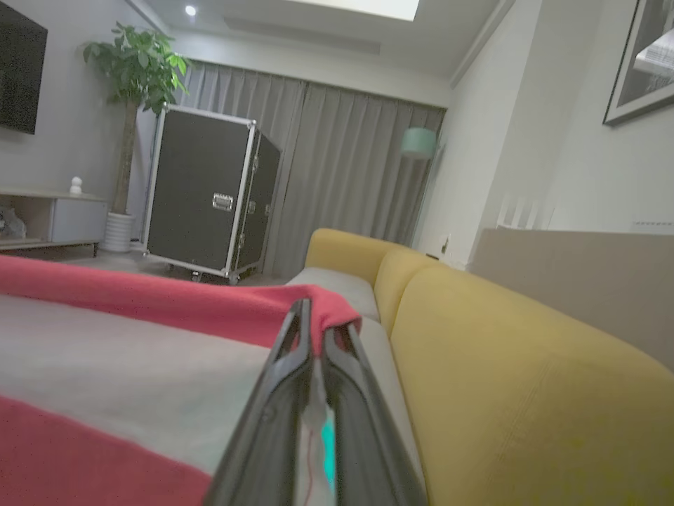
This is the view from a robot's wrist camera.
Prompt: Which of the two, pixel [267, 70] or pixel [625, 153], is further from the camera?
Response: pixel [267, 70]

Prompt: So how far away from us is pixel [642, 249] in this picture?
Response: 0.76 metres

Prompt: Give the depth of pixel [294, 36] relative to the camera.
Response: 3.31 metres

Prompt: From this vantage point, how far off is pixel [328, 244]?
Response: 2.81 metres

